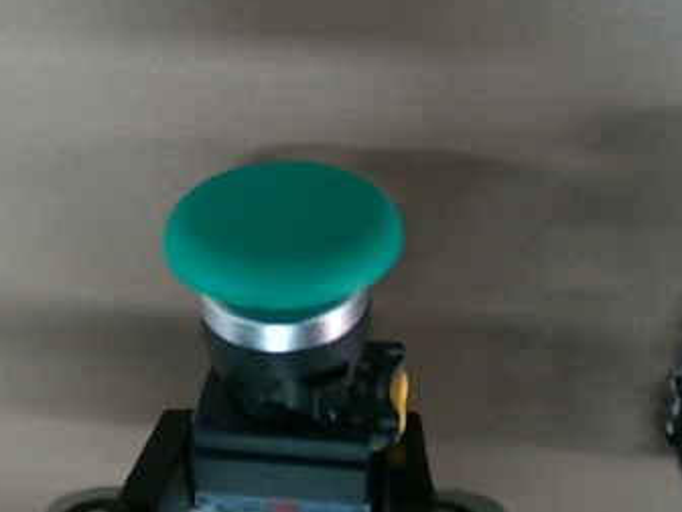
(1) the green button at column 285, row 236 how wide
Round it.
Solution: About 4 cm.
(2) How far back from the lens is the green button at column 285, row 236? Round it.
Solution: I'd estimate 12 cm.
